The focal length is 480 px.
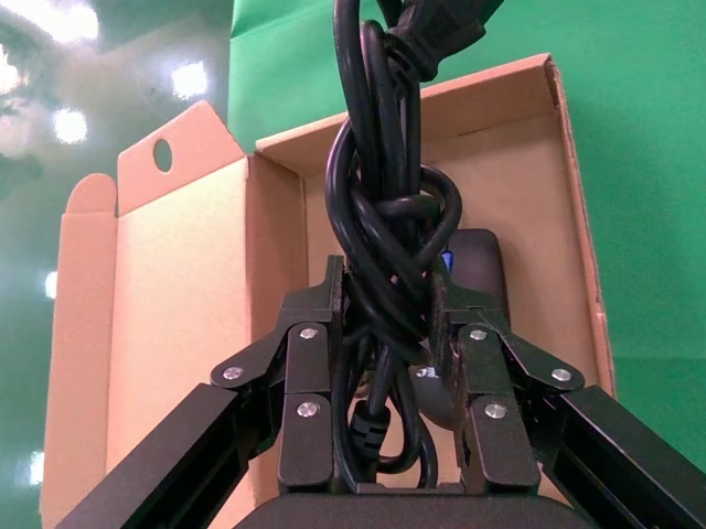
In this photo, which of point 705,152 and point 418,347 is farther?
point 705,152

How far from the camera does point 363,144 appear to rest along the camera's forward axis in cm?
14.3

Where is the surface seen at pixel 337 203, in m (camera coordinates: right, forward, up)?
(-0.005, 0.145, 0.018)

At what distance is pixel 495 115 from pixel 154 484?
0.803 feet

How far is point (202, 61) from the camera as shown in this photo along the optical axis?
416mm

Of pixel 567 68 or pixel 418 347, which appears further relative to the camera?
pixel 567 68

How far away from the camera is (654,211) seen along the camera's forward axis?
23.1 centimetres

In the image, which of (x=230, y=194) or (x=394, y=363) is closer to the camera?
(x=394, y=363)

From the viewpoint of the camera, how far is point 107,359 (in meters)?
0.39

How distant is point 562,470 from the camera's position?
10.5cm

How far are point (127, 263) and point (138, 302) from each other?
0.04 meters

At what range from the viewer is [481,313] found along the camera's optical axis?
131mm

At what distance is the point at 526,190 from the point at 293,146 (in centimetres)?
14.8

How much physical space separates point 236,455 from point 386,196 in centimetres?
8.5

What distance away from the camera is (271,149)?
32.1 cm

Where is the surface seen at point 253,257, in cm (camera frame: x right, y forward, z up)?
(-6.7, 32.4, 0.5)

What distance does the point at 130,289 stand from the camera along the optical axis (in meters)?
0.39
